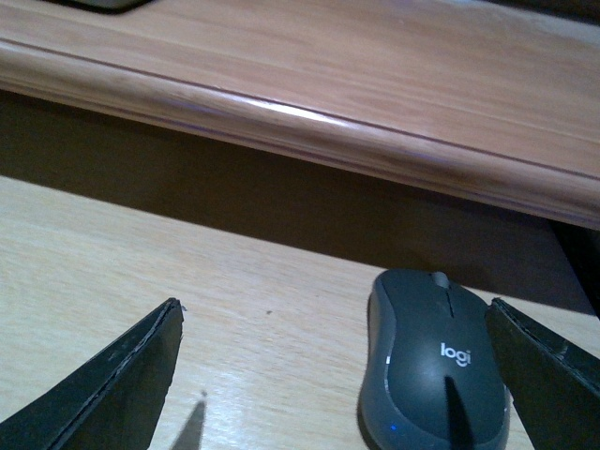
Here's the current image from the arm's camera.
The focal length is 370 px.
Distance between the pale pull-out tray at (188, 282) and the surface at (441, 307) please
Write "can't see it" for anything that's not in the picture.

About 4.8 inches

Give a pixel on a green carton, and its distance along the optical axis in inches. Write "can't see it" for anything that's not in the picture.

can't see it

